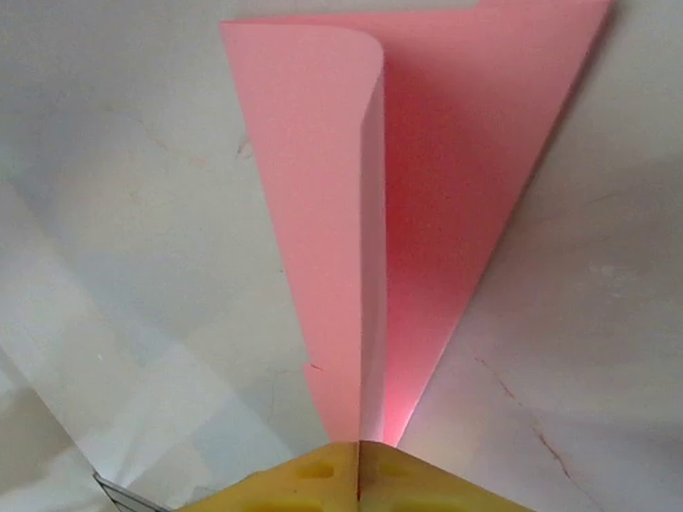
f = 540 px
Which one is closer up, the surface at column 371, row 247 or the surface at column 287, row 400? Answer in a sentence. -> The surface at column 371, row 247 is closest.
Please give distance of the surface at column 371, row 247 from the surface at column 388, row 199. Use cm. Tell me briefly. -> Around 1.4 centimeters, point to point.
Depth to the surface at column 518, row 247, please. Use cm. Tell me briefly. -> Approximately 10.4 centimeters.
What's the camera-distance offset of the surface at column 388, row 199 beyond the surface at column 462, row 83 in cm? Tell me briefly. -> Around 2.4 centimeters, I think.
